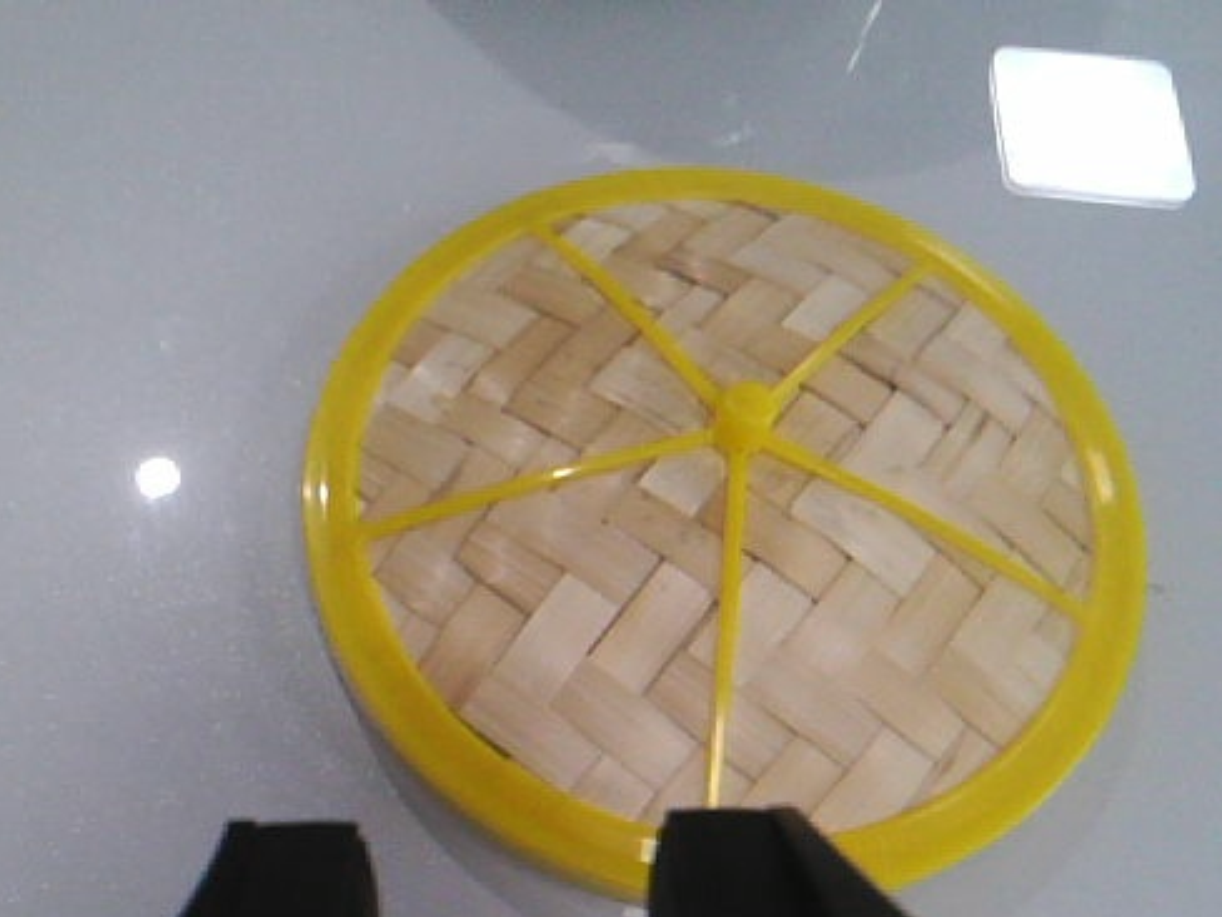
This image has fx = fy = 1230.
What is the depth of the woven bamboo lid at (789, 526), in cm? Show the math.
Real span ~ 21.6 cm
Opposite edges: (311, 550), (1136, 509)
Span in pixels = sqrt((1136 - 311)**2 + (550 - 509)**2) = 826 px
Depth = focal length * real span / span in pixels = 1230 * 21.6 / 826 = 32.2 cm
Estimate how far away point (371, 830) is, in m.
0.30
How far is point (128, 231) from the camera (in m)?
0.38
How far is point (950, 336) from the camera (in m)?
0.34
